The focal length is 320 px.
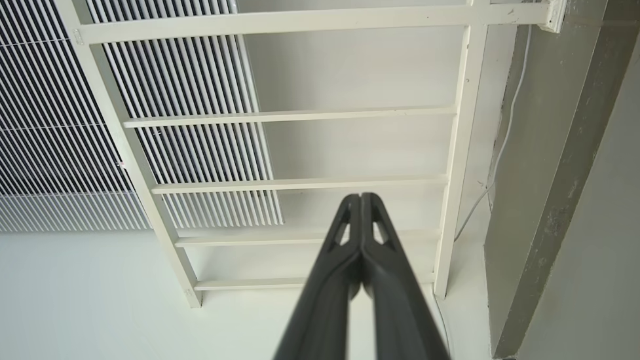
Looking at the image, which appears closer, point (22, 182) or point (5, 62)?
point (5, 62)

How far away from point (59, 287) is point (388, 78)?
4.455 feet

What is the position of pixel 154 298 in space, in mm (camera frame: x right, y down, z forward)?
(-566, 412, 1151)

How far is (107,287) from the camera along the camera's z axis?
118.6cm

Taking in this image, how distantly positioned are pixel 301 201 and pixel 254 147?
12.51 inches

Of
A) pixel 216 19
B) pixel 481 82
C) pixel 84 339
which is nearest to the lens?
pixel 216 19

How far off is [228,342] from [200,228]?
38.4cm

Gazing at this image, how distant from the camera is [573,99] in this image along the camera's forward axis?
1.796 feet

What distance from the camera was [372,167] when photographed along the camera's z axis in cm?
107.6

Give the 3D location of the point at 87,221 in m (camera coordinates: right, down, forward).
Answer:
(-0.850, 0.154, 1.238)

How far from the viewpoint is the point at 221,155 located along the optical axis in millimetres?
915

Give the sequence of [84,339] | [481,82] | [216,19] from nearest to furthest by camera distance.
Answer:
[216,19] < [481,82] < [84,339]

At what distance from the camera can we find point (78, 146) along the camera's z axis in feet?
3.443

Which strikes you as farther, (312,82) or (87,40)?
(312,82)

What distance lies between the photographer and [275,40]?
907mm

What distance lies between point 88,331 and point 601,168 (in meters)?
1.554

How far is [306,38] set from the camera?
2.930 ft

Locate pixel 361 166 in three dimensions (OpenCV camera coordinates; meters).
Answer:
(0.144, -0.044, 1.079)

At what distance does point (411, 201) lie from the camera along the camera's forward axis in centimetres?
109.6

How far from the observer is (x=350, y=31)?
872 millimetres

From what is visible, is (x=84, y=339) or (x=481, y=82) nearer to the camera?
(x=481, y=82)

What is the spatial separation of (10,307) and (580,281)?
1799 mm

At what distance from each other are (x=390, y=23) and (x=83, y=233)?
131.3 cm
